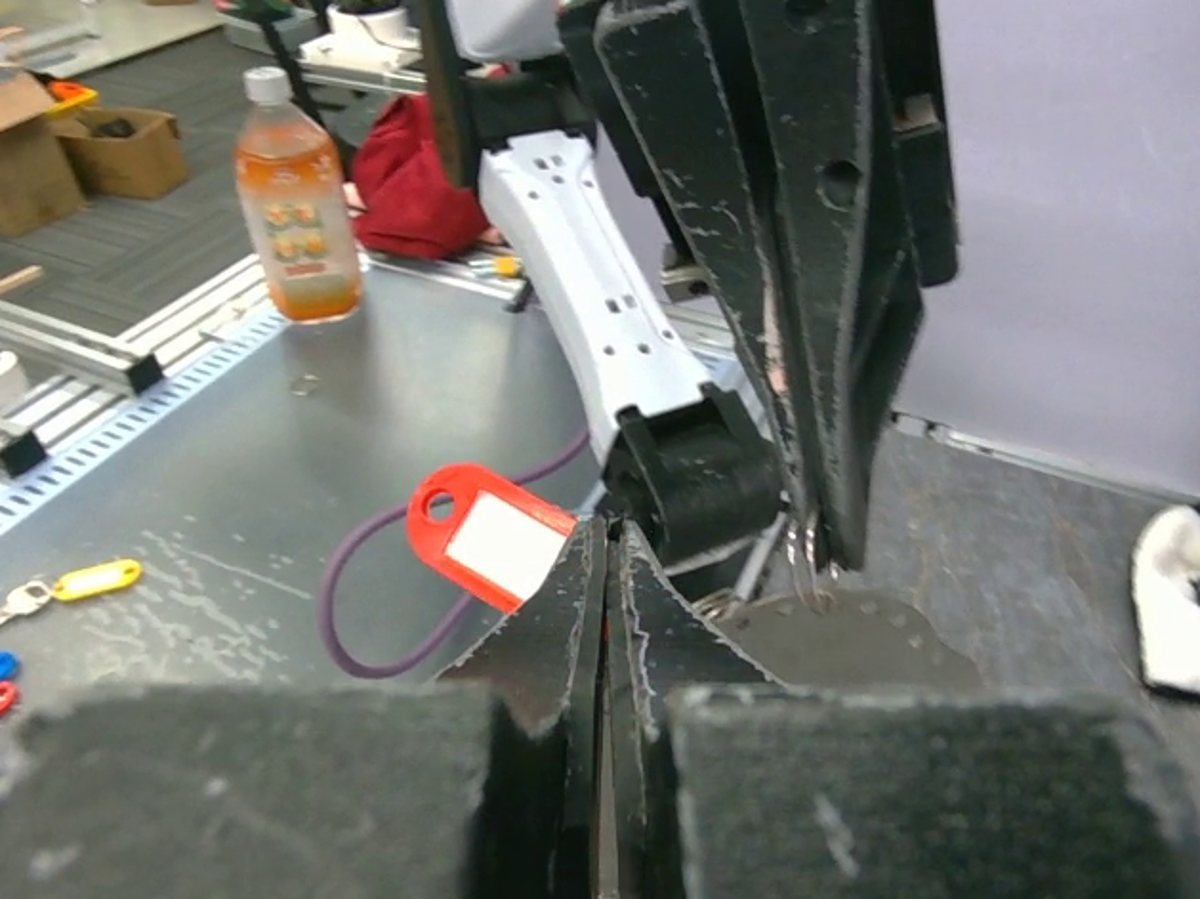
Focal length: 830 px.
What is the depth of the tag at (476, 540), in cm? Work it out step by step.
Physical size: about 2.2 cm
Edges: (454, 581), (510, 482)
Size in pixels = sqrt((510 - 454)^2 + (581 - 482)^2) = 114 px
Distance from the camera = focal length * physical size / size in pixels = 830 * 2.2 / 114 = 16.0 cm
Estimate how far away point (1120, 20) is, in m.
0.487
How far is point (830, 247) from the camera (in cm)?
16.4
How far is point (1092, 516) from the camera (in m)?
0.565
